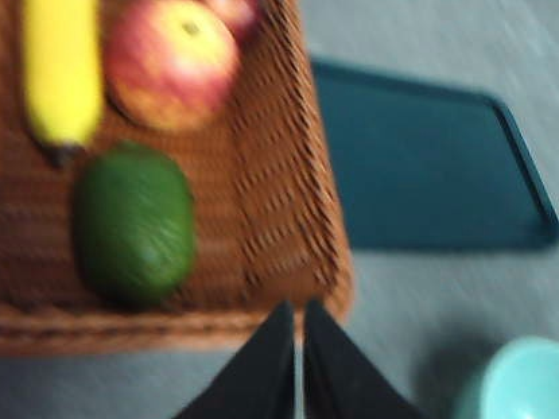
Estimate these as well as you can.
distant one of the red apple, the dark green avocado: The red apple
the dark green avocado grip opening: 56 millimeters
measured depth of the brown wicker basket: 344 millimeters
